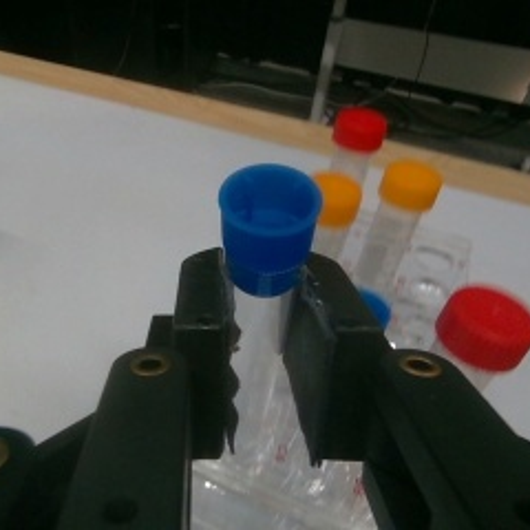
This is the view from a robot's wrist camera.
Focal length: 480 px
[request] Swinging the camera left or right: which one points it more at the orange cap at (414, 182)?
(A) right (B) left
[reply] (A)
[request] If the photo were rotated 90 degrees counterclockwise, would the blue cap at (270, 195) appear below or above the orange cap at (414, 182)?
(A) below (B) above
[reply] (A)
